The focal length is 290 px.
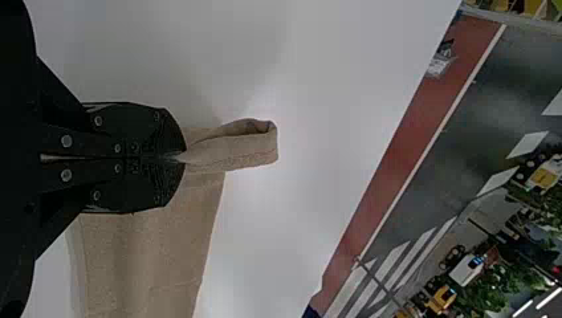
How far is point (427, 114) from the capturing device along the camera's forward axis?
8.614 feet

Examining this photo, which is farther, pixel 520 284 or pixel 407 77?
pixel 520 284

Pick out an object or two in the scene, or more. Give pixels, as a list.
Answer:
- towel (232, 150)

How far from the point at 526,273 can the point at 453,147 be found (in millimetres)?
7820

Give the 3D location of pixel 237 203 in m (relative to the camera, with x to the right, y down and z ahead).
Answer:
(-0.062, 0.066, 0.416)

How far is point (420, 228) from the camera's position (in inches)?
173.63

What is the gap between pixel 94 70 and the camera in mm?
225

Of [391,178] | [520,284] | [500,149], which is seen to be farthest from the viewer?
[520,284]

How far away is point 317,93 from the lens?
1.244 ft

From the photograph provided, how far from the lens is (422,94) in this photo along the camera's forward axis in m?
2.469

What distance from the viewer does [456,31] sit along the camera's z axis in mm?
2089

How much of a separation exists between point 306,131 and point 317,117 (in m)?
0.025

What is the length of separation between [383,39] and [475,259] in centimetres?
830.8

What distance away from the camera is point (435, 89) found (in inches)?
97.24

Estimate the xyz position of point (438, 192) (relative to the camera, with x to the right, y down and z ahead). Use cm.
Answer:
(215.1, 48.1, 391.5)

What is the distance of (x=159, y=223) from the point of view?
34.0 centimetres

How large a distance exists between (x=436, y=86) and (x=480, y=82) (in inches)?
26.23

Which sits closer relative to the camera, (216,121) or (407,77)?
(216,121)
